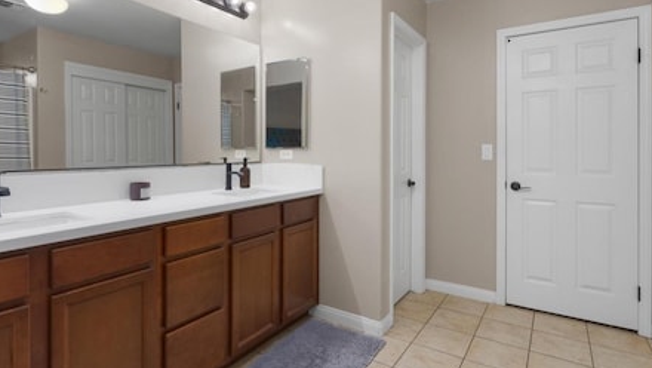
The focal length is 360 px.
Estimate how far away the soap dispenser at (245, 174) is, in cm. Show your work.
Edge pixels: (244, 157), (244, 188)
True span ~ 21.4 cm
Span in the image = 188 - 157 = 31 px
Distance = focal length * true span / span in the image = 360 * 21.4 / 31 = 248.5 cm
